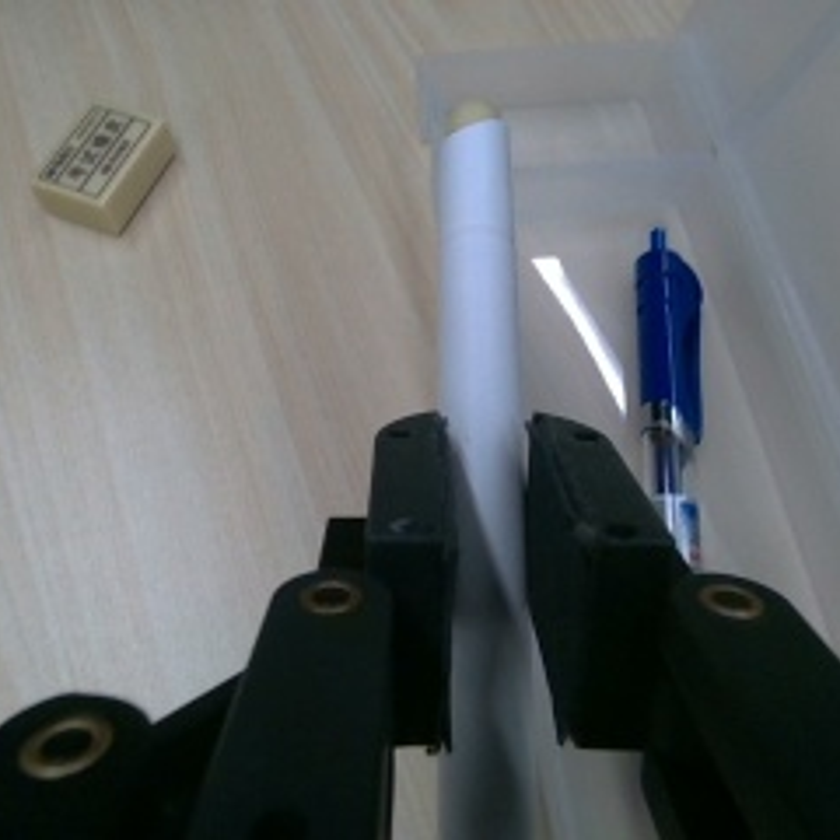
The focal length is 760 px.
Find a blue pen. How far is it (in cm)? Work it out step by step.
Pixel: (670, 288)
Endpoints: (642, 397), (698, 397)
Size in pixels = 698 − 642 = 56 px
Actual size ≈ 1.3 cm
Distance = focal length × actual size ÷ size in pixels = 760 × 1.3 ÷ 56 = 17.6 cm
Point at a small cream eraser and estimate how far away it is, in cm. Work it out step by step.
Pixel: (96, 176)
Endpoints: (68, 219), (136, 117)
Size in pixels = √((136 − 68)² + (219 − 117)²) = 123 px
Actual size ≈ 3.2 cm
Distance = focal length × actual size ÷ size in pixels = 760 × 3.2 ÷ 123 = 19.8 cm
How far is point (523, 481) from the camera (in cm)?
9.2
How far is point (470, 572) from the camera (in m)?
0.086
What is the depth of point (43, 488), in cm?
17.1
